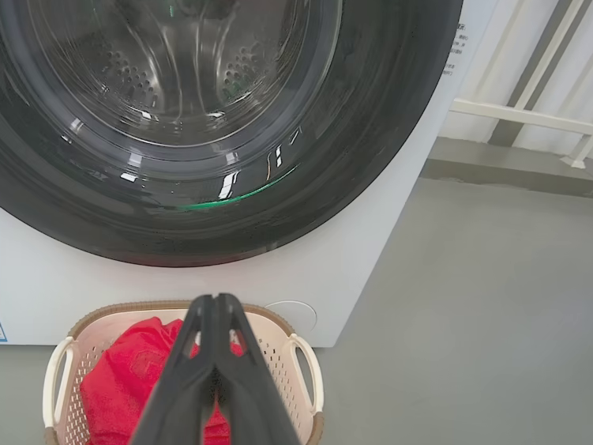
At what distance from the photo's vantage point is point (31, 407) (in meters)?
0.456

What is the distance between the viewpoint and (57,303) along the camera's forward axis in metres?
0.472

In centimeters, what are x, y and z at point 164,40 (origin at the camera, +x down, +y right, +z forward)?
(-17.6, -12.7, 37.4)

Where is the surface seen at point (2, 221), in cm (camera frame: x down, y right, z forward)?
(-0.4, -33.3, 39.1)

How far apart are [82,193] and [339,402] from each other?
488 mm

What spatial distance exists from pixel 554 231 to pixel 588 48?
2.342ft

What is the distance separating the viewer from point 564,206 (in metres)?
1.590

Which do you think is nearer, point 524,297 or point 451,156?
point 524,297

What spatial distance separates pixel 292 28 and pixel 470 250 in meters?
0.933

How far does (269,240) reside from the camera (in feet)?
1.480

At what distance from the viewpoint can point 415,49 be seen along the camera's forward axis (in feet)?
1.213

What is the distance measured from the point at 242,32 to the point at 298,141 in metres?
0.117

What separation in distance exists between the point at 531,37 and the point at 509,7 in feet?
0.604

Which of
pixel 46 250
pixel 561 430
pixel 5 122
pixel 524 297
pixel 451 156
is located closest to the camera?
pixel 5 122

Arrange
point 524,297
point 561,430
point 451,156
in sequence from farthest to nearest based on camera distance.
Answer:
1. point 451,156
2. point 524,297
3. point 561,430

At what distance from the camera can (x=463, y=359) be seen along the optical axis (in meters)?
0.762

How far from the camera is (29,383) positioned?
0.482 m

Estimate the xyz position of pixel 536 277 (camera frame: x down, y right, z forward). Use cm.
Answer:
(14.9, 62.3, 109.9)

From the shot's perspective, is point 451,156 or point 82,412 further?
point 451,156

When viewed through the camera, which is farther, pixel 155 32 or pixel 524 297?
pixel 524 297

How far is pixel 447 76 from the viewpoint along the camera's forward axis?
437 mm

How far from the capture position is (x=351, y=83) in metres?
0.386

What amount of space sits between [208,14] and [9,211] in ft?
0.910
